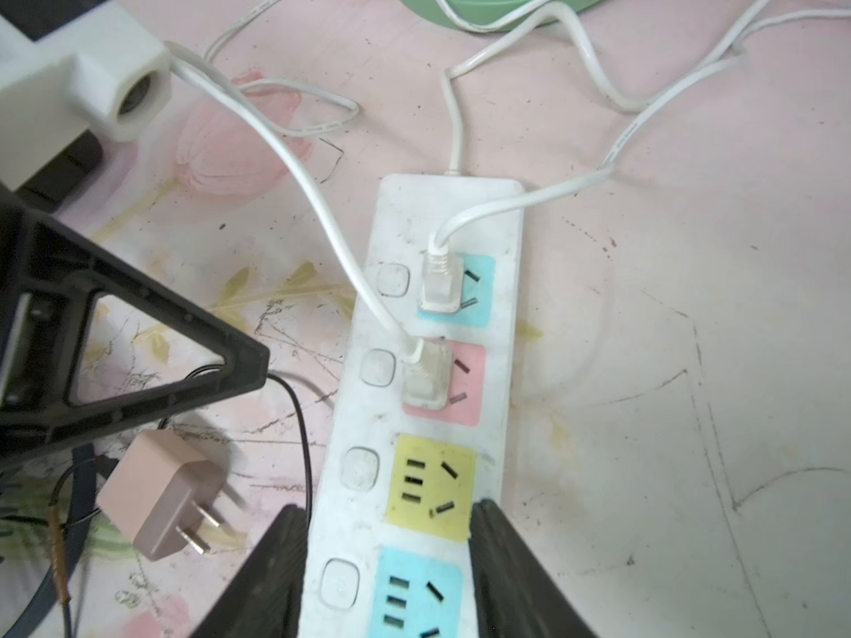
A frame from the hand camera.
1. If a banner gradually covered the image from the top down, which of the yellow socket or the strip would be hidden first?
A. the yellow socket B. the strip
B
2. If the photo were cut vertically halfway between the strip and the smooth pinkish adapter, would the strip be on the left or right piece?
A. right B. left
A
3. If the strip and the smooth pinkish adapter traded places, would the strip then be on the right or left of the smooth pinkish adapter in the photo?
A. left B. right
A
